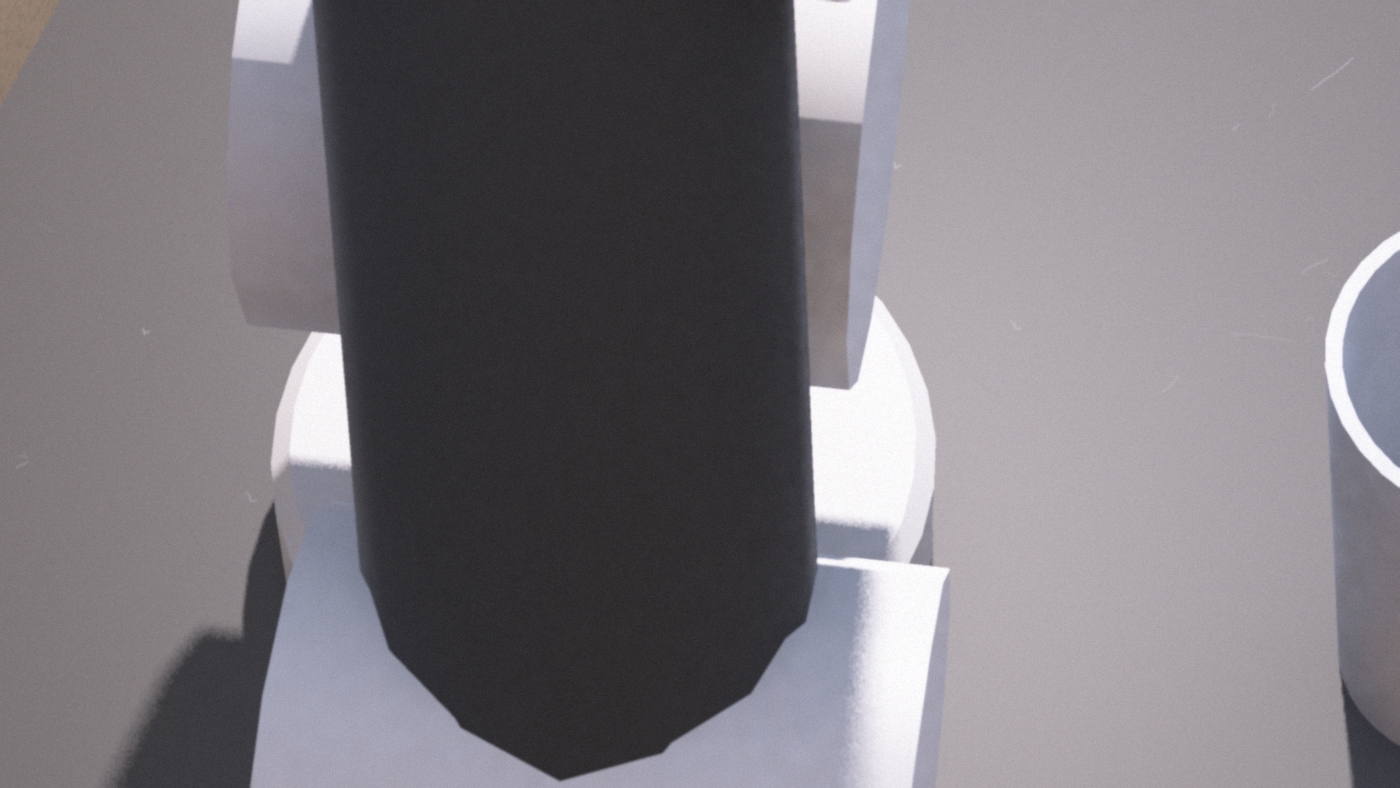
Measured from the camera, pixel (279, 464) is 42.1 inches away.
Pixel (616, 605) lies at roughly 34.5 inches from the camera.
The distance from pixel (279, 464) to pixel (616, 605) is 8.1 inches.
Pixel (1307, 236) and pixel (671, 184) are 12.4 inches apart.
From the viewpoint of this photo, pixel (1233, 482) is 43.4 inches away.
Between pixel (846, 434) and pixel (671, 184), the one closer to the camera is pixel (671, 184).
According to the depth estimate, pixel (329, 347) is 42.6 inches from the camera.
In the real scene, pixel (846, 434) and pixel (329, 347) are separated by 4.2 inches, point to point.
